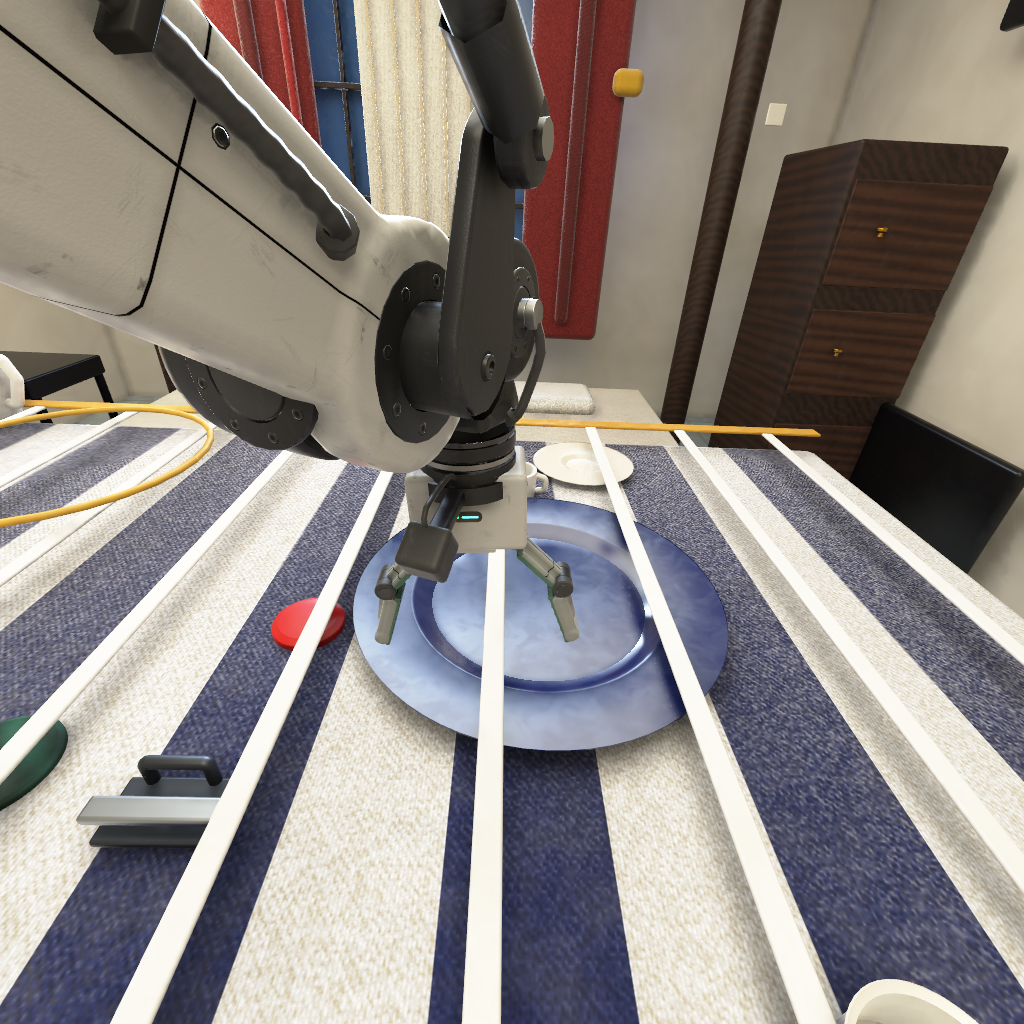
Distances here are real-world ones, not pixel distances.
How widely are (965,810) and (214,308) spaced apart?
24.90 inches

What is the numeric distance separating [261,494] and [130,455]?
14.30 inches

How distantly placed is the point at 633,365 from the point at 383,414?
3.671 m

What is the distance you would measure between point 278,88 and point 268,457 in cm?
226.6

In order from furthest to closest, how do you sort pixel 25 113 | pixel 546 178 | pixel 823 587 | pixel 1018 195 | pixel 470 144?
pixel 546 178 → pixel 1018 195 → pixel 823 587 → pixel 470 144 → pixel 25 113

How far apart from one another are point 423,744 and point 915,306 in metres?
2.594

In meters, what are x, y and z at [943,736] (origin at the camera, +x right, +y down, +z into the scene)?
(0.472, 0.246, 0.547)

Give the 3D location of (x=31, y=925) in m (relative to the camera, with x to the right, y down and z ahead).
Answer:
(-0.359, 0.309, 0.374)

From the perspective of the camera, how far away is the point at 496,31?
0.114 m

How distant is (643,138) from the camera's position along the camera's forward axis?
9.534 ft

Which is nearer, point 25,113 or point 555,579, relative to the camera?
point 25,113

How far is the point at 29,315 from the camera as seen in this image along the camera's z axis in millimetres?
2864

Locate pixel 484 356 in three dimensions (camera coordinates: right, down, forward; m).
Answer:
(-0.010, -0.056, 0.179)

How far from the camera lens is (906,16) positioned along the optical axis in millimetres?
2399

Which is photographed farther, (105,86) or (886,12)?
(886,12)

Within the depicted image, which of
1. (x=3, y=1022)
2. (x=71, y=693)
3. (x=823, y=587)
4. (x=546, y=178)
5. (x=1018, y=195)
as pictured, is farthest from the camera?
(x=546, y=178)

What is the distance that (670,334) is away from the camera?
11.391 ft

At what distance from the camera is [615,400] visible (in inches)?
101.71

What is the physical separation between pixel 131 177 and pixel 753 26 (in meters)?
3.065

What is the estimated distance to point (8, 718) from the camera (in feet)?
1.700

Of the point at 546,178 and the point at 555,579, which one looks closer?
the point at 555,579

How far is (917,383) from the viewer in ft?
7.435

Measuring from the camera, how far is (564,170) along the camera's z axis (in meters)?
2.461
